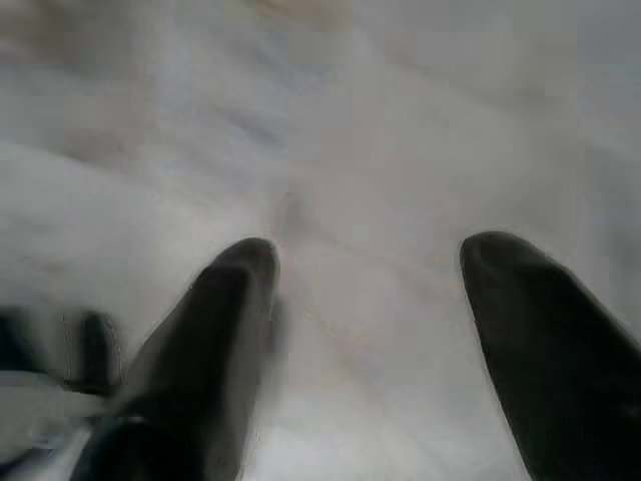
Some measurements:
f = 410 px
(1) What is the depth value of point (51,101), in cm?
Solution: Maybe 85.6 cm.
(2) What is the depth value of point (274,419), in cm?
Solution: Maybe 68.3 cm.
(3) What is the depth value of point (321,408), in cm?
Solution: Maybe 67.1 cm.
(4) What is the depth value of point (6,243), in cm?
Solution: Maybe 85.0 cm.
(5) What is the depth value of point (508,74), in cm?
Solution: Maybe 81.9 cm.
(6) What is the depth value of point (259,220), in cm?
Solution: Maybe 69.2 cm.
